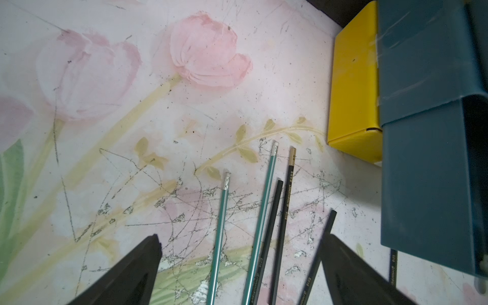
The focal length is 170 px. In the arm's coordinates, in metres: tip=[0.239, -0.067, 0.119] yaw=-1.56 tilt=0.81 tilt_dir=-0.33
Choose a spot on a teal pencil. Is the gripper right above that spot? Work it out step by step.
Teal pencil: at (253, 263)
Where the gripper would land: (209, 224)
Gap right in the image ≈ 0.051 m
Gap up in the image ≈ -0.040 m
Image right, in the arm's axes = (cos(yaw), sin(yaw)) = (cos(-1.56), sin(-1.56)) = (0.011, -1.000)
Image up, in the arm's axes = (-sin(yaw), cos(yaw)) = (1.000, 0.011)
Move = gap right · image right + gap up · image up = 0.051 · (0.011, -1.000) + (-0.040) · (1.000, 0.011) = (-0.039, -0.051) m
New position = tip + move = (0.239, -0.067) + (-0.039, -0.051) = (0.200, -0.118) m
Distance to move = √((-0.039)² + (-0.051)²) = 0.064 m
Lined up (within 0.02 m)? 0.064 ≥ 0.02, so no
